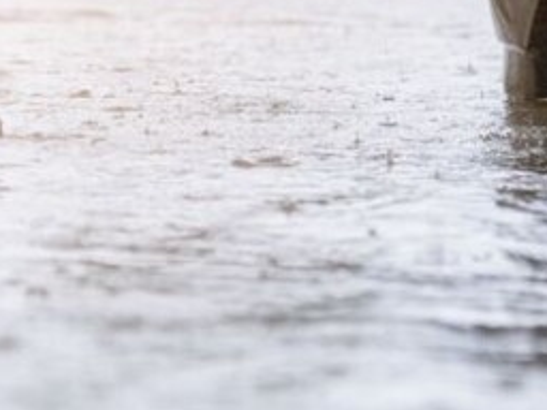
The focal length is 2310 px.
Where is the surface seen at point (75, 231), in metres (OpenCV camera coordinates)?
(-0.42, 0.06, 4.88)

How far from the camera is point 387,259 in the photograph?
4.46m

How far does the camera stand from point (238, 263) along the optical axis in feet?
14.5

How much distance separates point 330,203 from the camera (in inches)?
210

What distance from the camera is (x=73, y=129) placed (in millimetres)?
7451

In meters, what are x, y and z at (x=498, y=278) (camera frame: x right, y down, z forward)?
(0.41, 0.13, 4.22)

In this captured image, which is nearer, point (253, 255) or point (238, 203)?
point (253, 255)

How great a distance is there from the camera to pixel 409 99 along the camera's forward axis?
29.9 ft

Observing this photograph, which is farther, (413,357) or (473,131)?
(473,131)

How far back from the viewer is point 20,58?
12.0 meters

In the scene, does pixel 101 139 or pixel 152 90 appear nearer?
pixel 101 139

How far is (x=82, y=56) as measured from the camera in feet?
41.3

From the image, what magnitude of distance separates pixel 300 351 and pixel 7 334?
49 cm

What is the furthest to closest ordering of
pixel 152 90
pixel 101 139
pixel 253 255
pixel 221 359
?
pixel 152 90 > pixel 101 139 > pixel 253 255 > pixel 221 359

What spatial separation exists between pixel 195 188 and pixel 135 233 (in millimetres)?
848

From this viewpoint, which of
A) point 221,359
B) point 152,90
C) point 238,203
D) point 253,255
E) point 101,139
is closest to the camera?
point 221,359

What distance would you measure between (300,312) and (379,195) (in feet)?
5.59

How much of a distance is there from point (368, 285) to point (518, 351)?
672mm

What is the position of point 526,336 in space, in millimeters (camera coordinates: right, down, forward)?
(398, 207, 3633)

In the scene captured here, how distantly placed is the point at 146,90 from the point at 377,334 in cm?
587

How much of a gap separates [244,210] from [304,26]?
13.4 meters

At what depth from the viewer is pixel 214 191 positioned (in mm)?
5638

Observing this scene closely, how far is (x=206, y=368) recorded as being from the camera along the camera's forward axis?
3381 millimetres
